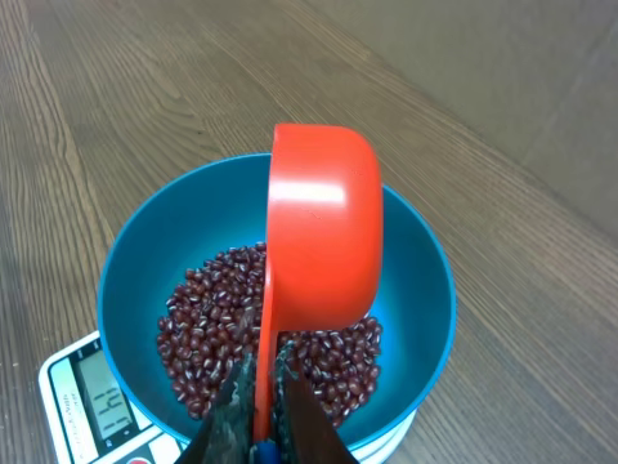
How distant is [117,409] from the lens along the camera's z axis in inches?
9.22

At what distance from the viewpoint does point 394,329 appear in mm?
241

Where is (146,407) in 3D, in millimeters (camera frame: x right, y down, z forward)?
(-63, 68, 156)

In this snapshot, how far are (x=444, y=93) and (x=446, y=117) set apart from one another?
30 mm

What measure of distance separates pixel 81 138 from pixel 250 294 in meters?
0.278

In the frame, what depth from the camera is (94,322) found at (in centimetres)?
28.2

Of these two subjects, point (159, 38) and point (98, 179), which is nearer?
point (98, 179)

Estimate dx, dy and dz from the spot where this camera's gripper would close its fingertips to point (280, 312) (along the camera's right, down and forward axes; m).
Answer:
(0.000, -0.014, 0.014)

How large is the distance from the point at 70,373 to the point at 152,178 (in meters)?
0.188

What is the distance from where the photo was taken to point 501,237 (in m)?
0.366

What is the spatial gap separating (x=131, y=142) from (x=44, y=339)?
209 mm

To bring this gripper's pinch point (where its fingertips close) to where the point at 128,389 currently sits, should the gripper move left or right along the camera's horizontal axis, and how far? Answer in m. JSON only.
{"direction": "left", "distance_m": 0.064}

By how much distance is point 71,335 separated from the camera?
27.5 cm

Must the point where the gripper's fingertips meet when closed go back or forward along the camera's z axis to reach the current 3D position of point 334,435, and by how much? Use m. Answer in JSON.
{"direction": "back", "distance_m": 0.032}

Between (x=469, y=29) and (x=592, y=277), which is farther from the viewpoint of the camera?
(x=469, y=29)

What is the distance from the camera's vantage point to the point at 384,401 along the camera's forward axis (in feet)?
0.695

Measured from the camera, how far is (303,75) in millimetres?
502

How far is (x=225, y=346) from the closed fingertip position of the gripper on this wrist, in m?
0.135

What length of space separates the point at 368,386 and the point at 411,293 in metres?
0.055

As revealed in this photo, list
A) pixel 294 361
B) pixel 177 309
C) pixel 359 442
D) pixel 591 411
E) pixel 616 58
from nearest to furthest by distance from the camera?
pixel 359 442, pixel 294 361, pixel 177 309, pixel 591 411, pixel 616 58

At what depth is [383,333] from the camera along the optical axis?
0.816ft

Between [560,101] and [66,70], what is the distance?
520 millimetres

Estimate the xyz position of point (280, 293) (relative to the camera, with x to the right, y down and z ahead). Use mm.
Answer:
(-7, 15, 105)

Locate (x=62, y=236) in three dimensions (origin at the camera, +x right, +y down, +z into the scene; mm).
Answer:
(-201, 4, 325)

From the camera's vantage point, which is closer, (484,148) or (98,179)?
(98,179)

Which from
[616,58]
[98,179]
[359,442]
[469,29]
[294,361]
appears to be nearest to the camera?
[359,442]

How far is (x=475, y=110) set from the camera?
44.8cm
